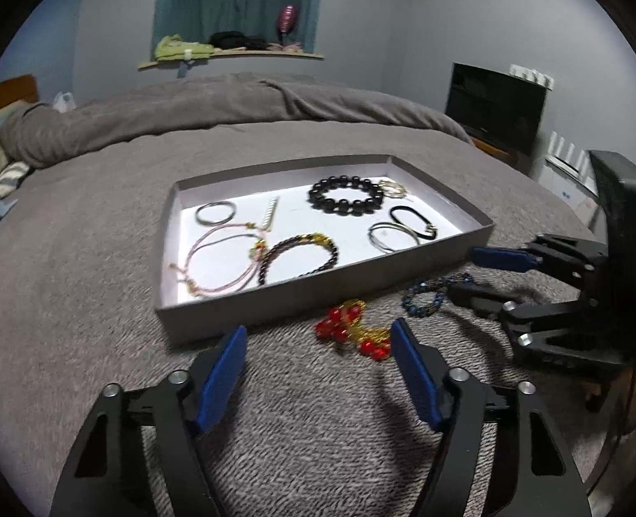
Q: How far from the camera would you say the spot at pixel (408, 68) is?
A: around 1722 mm
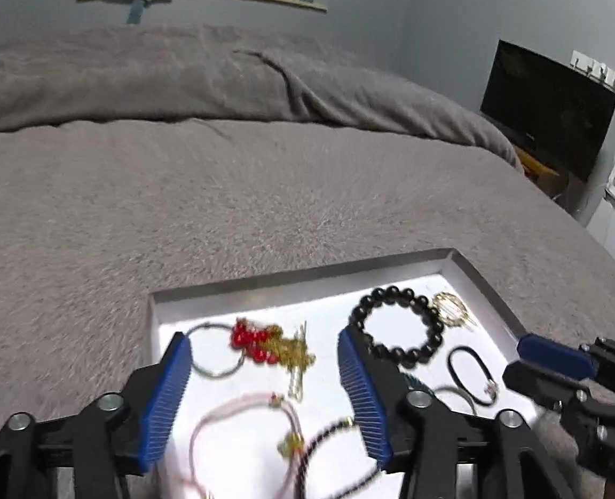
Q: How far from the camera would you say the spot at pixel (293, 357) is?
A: around 230 mm
